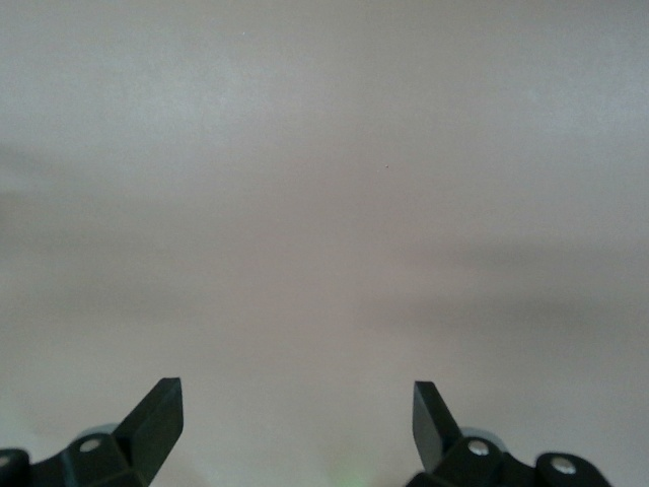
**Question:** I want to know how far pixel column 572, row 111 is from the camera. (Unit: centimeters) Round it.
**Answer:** Estimated at 48 centimeters.

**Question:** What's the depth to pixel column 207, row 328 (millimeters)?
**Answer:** Somewhere near 582 millimeters.

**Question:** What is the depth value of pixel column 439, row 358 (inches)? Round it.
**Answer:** Approximately 22 inches.

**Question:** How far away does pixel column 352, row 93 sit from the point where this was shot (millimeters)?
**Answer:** It's about 491 millimeters away.

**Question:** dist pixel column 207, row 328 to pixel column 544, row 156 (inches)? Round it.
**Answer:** It's about 20 inches.

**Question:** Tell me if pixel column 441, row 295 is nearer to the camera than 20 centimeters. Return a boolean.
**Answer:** False

